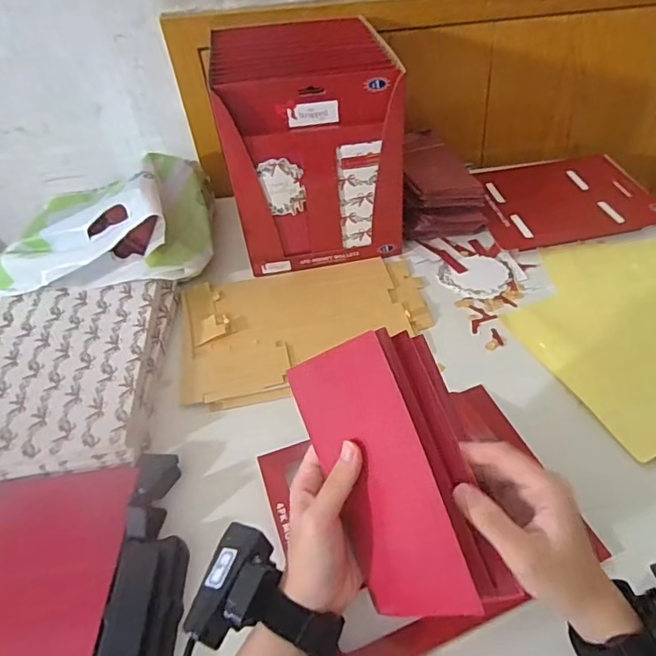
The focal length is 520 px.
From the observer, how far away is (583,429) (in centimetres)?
47.4

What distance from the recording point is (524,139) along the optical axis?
85.1 centimetres

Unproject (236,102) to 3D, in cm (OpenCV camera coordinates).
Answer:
(-9.2, -23.8, 54.8)

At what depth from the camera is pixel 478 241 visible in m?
0.704

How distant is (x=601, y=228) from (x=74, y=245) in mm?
687

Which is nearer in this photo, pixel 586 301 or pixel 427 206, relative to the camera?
pixel 586 301

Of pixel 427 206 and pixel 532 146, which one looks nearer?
pixel 427 206

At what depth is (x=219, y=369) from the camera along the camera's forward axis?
22.60 inches

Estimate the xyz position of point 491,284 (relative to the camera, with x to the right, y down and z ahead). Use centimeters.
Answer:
(20.7, -5.6, 63.1)

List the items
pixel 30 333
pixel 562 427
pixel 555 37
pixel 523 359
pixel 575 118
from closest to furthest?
pixel 562 427 < pixel 523 359 < pixel 30 333 < pixel 555 37 < pixel 575 118

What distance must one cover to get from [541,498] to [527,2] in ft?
2.378

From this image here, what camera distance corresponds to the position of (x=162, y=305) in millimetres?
647

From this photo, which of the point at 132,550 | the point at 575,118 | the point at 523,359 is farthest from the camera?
the point at 575,118

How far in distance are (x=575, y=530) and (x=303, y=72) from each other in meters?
0.499

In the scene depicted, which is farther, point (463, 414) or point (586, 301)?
point (586, 301)

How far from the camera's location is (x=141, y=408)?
0.543 metres

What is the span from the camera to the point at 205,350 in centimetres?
59.8

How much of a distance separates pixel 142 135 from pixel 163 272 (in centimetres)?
33.0

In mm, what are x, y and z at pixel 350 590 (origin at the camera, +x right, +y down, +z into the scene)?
(17, 170, 342)

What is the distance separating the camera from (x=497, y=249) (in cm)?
68.1

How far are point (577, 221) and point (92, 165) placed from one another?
73.2cm

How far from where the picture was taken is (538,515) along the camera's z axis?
301mm

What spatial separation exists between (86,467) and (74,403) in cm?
6.6
